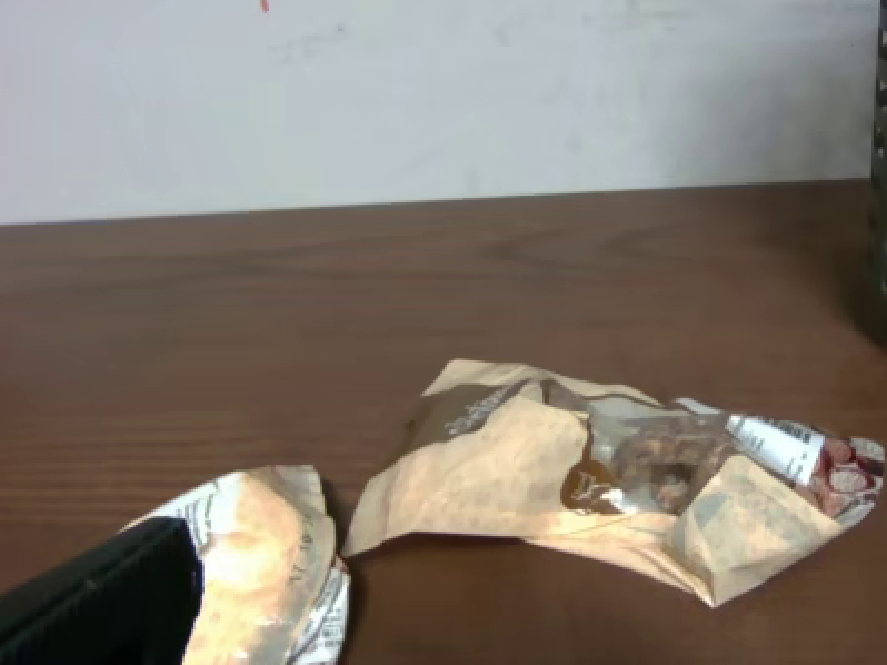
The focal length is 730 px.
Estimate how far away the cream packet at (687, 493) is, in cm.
29.2
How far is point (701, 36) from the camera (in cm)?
55.8
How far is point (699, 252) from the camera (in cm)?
51.9
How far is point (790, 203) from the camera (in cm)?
58.2
